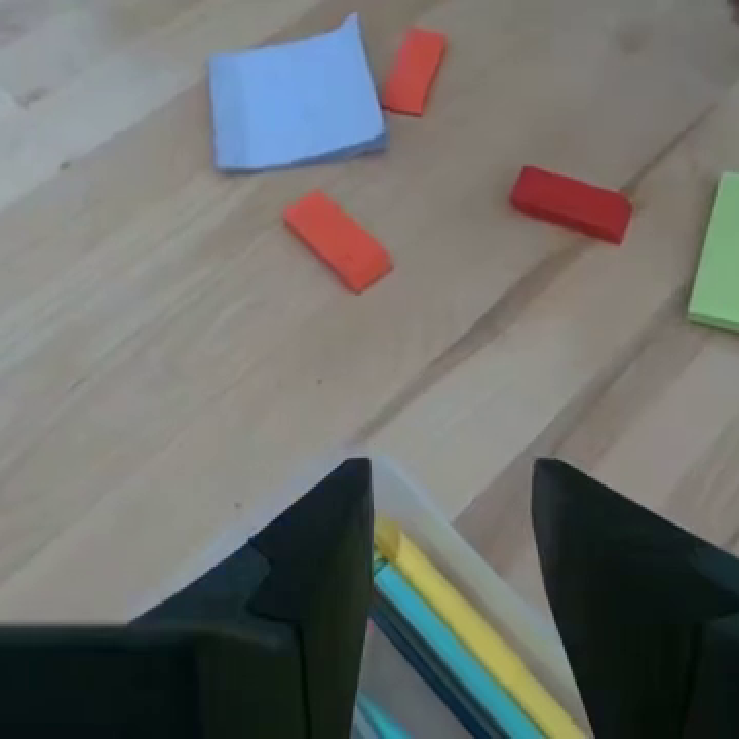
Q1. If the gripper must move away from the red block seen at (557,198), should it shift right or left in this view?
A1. Left

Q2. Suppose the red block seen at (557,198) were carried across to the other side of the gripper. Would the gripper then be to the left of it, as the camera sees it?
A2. No

